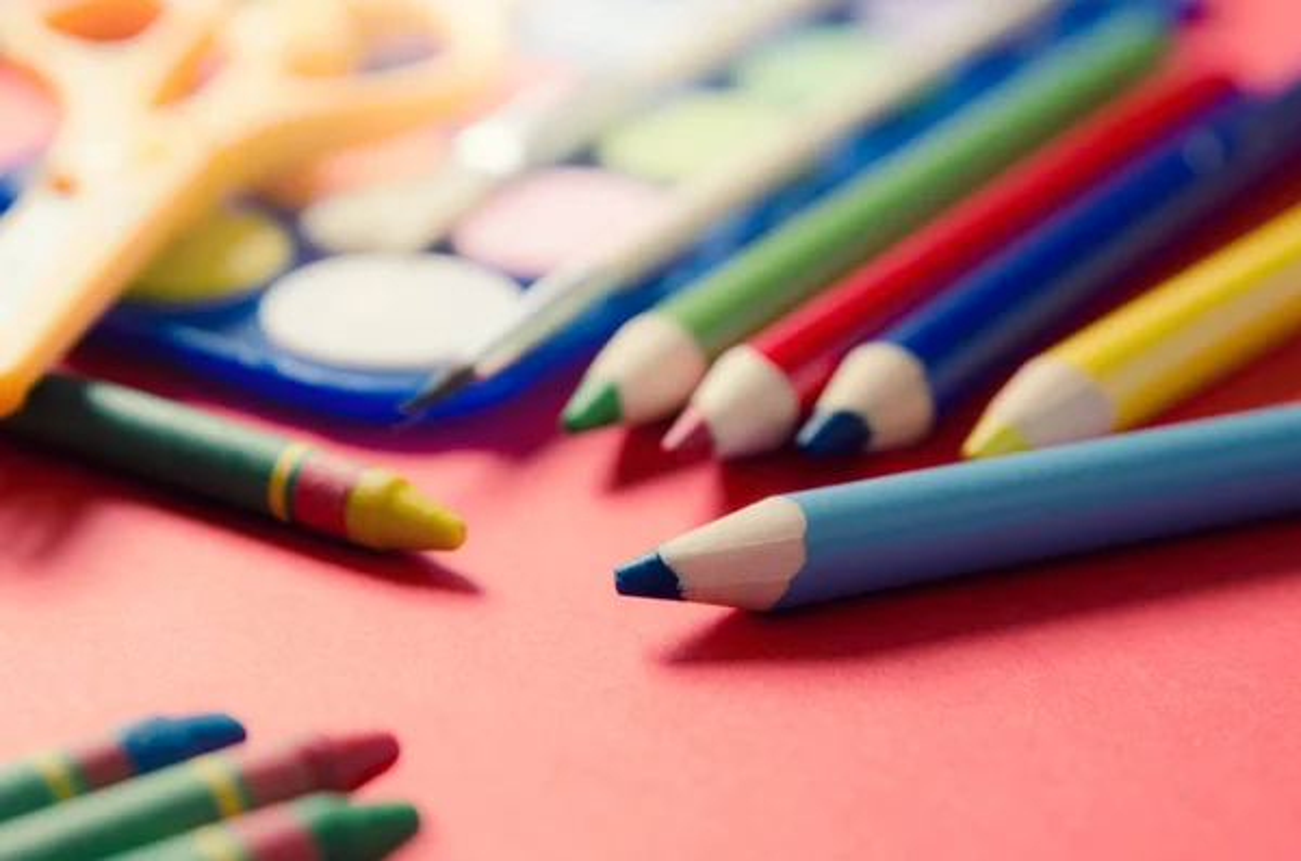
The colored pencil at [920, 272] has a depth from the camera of 10.6 inches.
